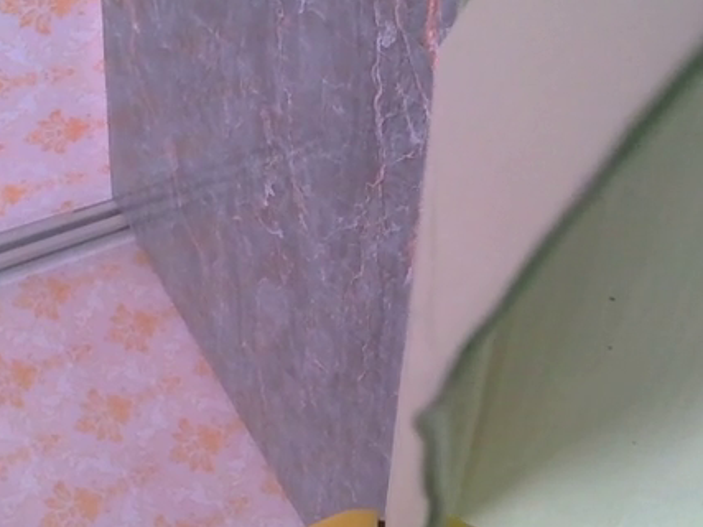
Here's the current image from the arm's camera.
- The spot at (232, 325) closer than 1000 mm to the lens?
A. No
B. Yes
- B.
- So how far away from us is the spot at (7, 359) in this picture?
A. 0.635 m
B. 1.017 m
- A.
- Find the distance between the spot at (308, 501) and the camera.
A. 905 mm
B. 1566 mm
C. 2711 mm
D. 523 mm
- D.
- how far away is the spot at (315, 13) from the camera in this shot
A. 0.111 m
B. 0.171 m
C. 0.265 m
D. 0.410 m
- C.
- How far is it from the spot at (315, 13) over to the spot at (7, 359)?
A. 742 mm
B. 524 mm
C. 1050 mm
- B.
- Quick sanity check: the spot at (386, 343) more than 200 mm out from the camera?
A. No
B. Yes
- B.
